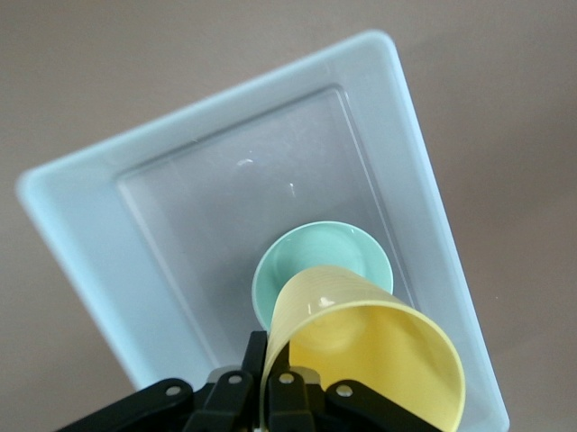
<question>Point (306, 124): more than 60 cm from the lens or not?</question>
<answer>no</answer>
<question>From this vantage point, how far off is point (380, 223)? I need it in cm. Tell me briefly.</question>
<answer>Maybe 34.3 cm.</answer>
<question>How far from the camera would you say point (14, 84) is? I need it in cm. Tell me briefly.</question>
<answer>It's roughly 29.3 cm from the lens.</answer>
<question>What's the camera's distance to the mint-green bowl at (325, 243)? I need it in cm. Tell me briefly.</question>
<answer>Its depth is about 32.5 cm.</answer>
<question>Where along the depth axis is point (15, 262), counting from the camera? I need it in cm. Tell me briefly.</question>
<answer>Estimated at 32.3 cm.</answer>
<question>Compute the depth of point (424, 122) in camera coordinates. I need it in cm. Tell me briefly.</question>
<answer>32.7 cm, roughly.</answer>
